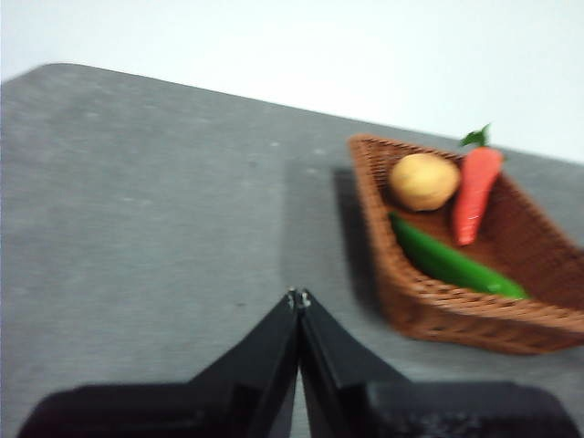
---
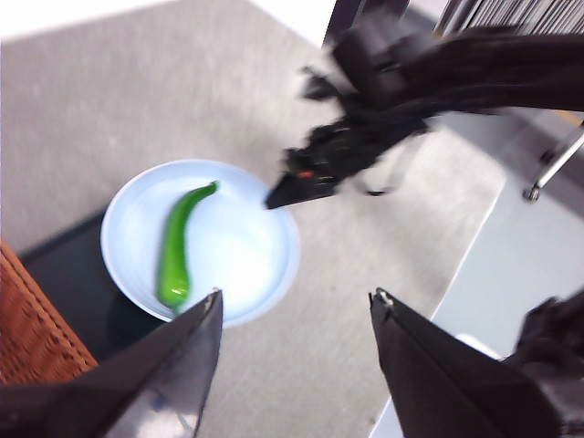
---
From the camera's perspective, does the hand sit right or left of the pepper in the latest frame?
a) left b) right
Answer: b
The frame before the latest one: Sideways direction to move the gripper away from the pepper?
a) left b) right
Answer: a
